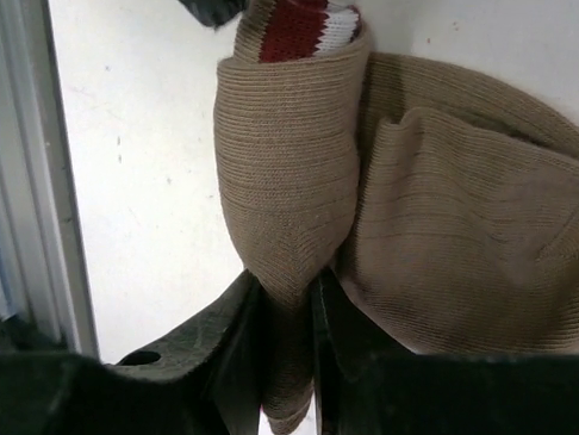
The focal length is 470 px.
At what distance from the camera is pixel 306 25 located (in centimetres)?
9.7

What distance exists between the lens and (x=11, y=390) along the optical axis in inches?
1.33

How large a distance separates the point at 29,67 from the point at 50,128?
0.090 feet

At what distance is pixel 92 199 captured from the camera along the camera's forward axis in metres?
0.222

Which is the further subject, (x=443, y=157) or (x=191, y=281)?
(x=191, y=281)

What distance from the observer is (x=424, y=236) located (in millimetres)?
125

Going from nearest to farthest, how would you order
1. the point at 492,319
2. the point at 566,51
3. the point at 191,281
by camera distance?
the point at 566,51 < the point at 492,319 < the point at 191,281

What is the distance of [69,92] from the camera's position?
0.199 meters

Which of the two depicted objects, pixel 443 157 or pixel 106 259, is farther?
pixel 106 259

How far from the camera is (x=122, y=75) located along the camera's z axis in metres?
0.179

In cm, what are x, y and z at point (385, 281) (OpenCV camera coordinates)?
(2.8, 1.8, 13.4)

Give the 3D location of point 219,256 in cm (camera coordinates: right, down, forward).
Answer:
(-2.8, 1.6, 19.1)

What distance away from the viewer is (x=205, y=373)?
0.072 metres

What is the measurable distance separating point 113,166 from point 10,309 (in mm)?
176

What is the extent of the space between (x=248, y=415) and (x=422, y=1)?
110mm

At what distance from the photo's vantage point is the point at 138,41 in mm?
168

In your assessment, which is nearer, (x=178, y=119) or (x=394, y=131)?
(x=394, y=131)

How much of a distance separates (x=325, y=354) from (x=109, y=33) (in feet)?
0.483

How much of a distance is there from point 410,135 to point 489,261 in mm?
38

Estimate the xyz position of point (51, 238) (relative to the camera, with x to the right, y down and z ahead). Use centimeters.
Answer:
(-12.7, 1.1, 25.3)

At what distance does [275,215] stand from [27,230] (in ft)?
0.679

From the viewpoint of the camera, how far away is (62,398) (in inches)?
1.50

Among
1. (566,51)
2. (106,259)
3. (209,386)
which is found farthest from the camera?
(106,259)
